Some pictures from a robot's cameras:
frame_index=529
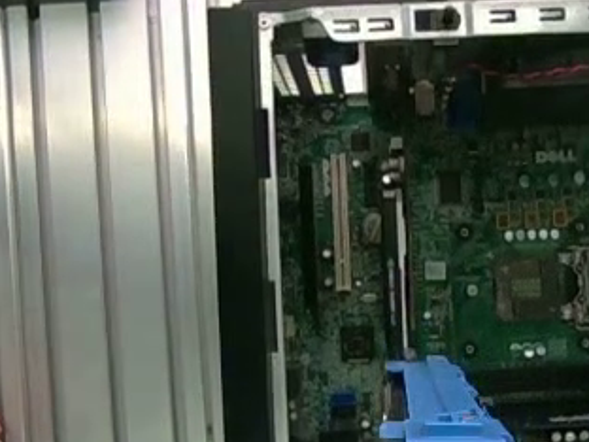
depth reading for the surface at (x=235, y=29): 336 millimetres
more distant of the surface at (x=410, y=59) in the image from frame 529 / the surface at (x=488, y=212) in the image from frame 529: The surface at (x=488, y=212) in the image from frame 529
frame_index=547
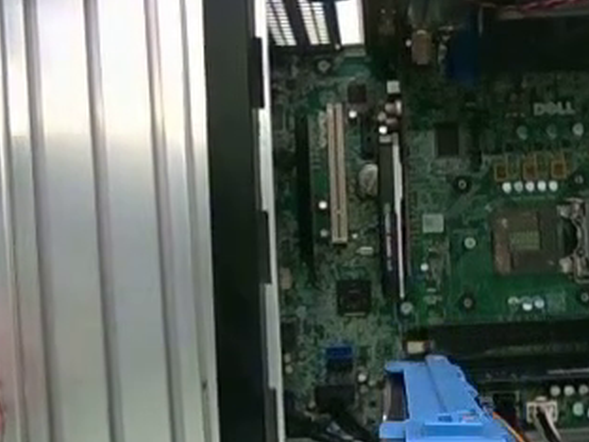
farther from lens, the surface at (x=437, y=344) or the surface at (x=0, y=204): The surface at (x=0, y=204)
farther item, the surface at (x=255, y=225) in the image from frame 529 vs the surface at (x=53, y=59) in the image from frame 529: The surface at (x=53, y=59) in the image from frame 529
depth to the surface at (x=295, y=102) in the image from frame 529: 488 millimetres
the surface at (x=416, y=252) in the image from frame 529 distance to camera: 473 millimetres
